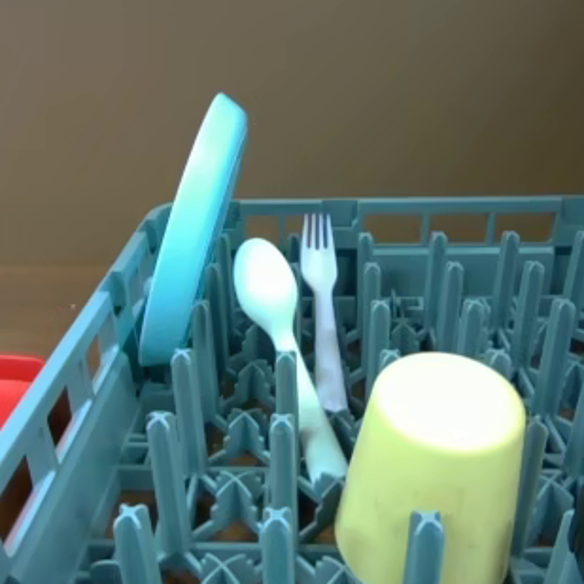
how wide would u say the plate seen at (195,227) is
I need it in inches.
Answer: Something like 1.0 in.
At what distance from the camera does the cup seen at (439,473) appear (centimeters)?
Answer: Estimated at 21.5 cm.
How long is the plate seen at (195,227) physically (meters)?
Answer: Around 0.157 m, longest side.
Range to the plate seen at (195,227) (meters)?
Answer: Somewhere near 0.324 m.
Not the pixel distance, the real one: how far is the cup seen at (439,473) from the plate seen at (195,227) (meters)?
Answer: I'd say 0.177 m.
